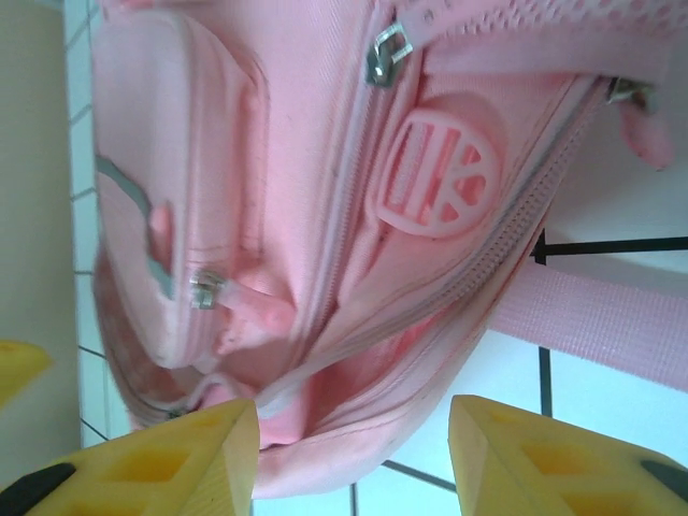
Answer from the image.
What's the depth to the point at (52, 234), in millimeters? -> around 598 mm
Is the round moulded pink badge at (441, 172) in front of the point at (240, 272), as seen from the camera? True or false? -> true
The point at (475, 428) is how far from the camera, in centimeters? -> around 7 cm
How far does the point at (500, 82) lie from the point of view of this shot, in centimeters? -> around 11 cm
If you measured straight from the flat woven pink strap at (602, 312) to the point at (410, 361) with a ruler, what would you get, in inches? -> around 3 in
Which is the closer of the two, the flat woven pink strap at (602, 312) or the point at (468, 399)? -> the point at (468, 399)
